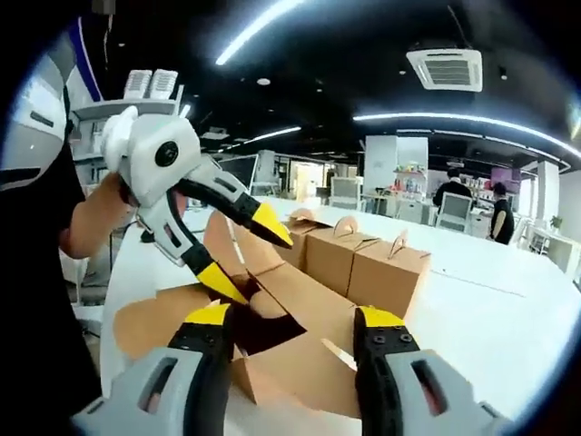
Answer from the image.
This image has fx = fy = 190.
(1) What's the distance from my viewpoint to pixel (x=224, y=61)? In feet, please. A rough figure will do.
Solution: around 6 feet
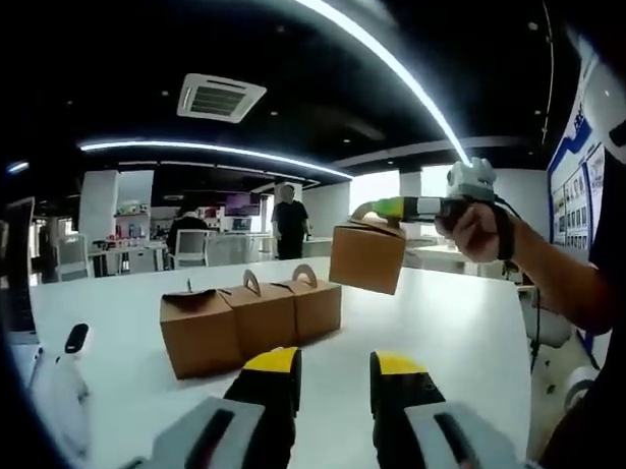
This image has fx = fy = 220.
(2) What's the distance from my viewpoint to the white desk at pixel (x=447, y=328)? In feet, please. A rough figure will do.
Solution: around 1 foot
